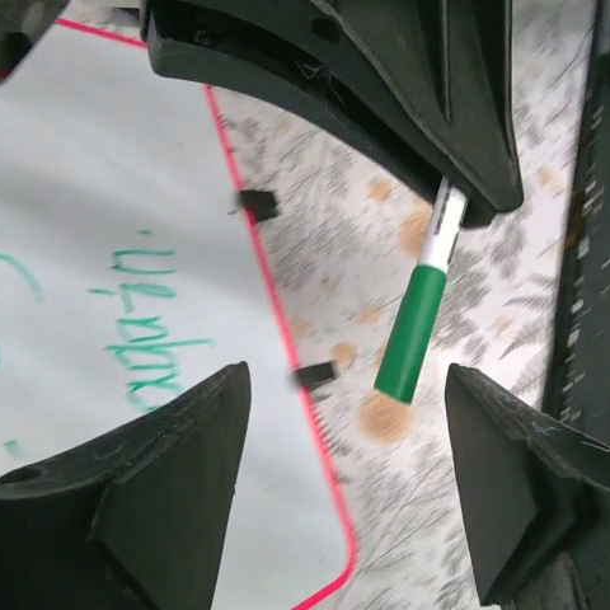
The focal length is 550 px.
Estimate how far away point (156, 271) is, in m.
0.352
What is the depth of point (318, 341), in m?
0.433
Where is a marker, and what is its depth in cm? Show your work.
Location: (418, 318)
Edge pixels: (391, 397), (458, 192)
Apparent span = √((458 − 391)² + (397 − 192)²) = 216 px
Physical span ≈ 6.8 cm
Depth = focal length × physical span / apparent span = 550 × 6.8 / 216 = 17.3 cm
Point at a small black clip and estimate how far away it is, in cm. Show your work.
Location: (315, 374)
Edge pixels: (295, 382), (336, 372)
Apparent span = √((336 − 295)² + (382 − 372)²) = 42 px
Physical span ≈ 3.1 cm
Depth = focal length × physical span / apparent span = 550 × 3.1 / 42 = 40.6 cm
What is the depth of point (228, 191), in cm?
42.1
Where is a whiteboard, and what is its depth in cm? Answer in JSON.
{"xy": [1, 165], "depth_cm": 30.6}
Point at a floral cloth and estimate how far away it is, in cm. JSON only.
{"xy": [370, 268], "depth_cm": 44.2}
